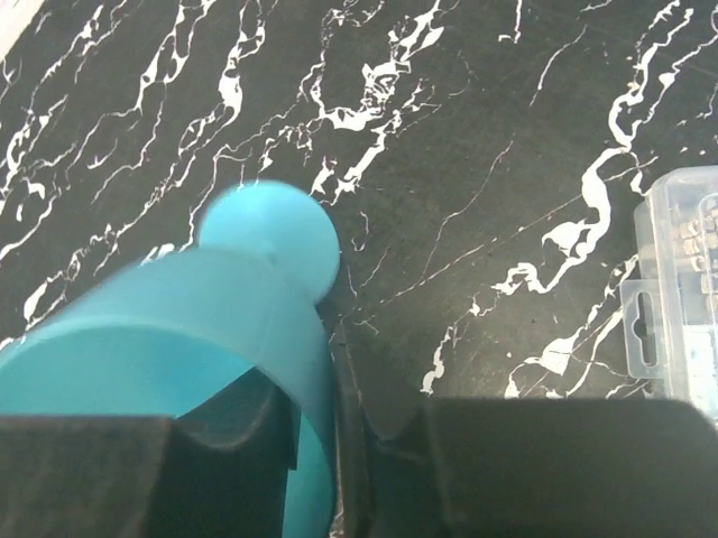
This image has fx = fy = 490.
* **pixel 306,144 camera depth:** 29.1 centimetres
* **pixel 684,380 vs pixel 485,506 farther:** pixel 684,380
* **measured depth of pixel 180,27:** 31.9 centimetres
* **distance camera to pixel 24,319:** 30.3 centimetres
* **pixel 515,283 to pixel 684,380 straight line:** 8.3 centimetres
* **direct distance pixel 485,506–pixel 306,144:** 27.3 centimetres
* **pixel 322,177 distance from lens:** 28.6 centimetres
